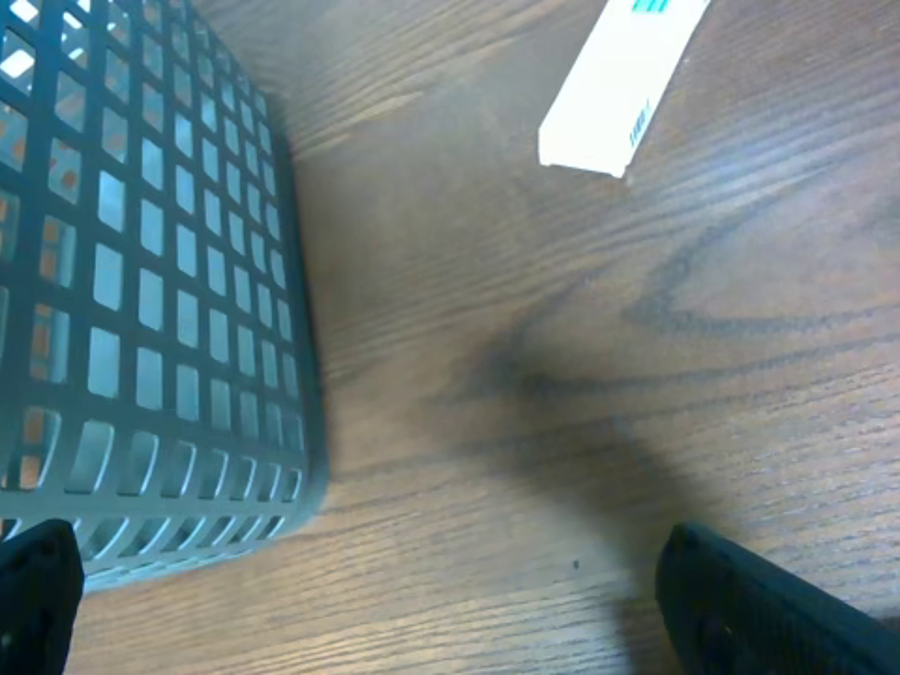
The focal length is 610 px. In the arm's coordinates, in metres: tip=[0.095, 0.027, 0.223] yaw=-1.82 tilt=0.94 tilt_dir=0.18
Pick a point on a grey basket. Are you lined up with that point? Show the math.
Grey basket: pixel (49, 366)
Spot straight below the gripper: (604, 566)
Offset right in the picture ≈ -0.131 m
Offset up in the picture ≈ 0.058 m
Picture right, in the arm's axes = (cos(yaw), sin(yaw)) = (cos(-1.82), sin(-1.82)) = (-0.247, -0.969)
Picture up, in the arm's axes = (-sin(yaw), cos(yaw)) = (0.969, -0.247)
Move = offset right × picture right + offset up × picture up = -0.131 × (-0.247, -0.969) + 0.058 × (0.969, -0.247) = (0.089, 0.113) m
New position = tip + move = (0.095, 0.027) + (0.089, 0.113) = (0.184, 0.140) m
Length of the move = √(0.089² + 0.113²) = 0.144 m
Lined up (within 0.02 m)? 0.144 ≥ 0.02, so no
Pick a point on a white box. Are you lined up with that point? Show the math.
White box: pixel (599, 115)
Spot straight below the gripper: (604, 566)
Offset right in the picture ≈ 0.030 m
Offset up in the picture ≈ 0.239 m
Picture right, in the arm's axes = (cos(yaw), sin(yaw)) = (cos(-1.82), sin(-1.82)) = (-0.247, -0.969)
Picture up, in the arm's axes = (-sin(yaw), cos(yaw)) = (0.969, -0.247)
Move = offset right × picture right + offset up × picture up = 0.030 × (-0.247, -0.969) + 0.239 × (0.969, -0.247) = (0.224, -0.088) m
New position = tip + move = (0.095, 0.027) + (0.224, -0.088) = (0.319, -0.061) m
Length of the move = √(0.224² + (-0.088)²) = 0.241 m
Lined up (within 0.02 m)? 0.241 ≥ 0.02, so no
